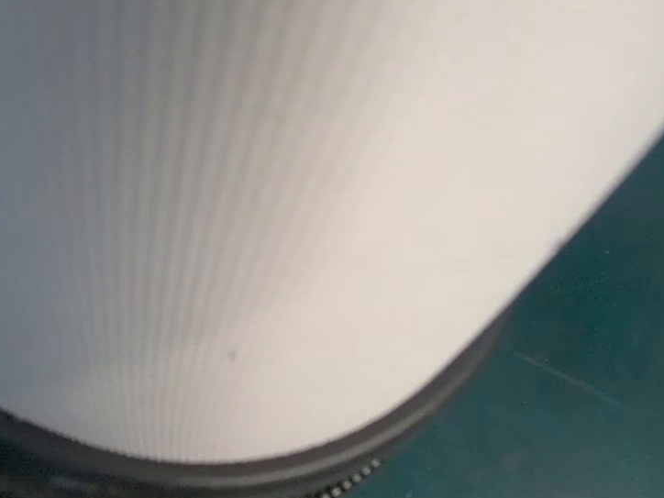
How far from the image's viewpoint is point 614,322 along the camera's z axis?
10.09 inches

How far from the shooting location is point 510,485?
0.711 feet

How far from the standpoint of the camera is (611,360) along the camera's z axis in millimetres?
249

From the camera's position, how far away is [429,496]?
8.16 inches

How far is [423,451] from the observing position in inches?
8.39

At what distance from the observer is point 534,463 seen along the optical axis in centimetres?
22.3

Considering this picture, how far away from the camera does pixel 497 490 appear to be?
0.704ft

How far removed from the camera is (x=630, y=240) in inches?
10.89

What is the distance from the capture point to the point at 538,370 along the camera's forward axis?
239mm
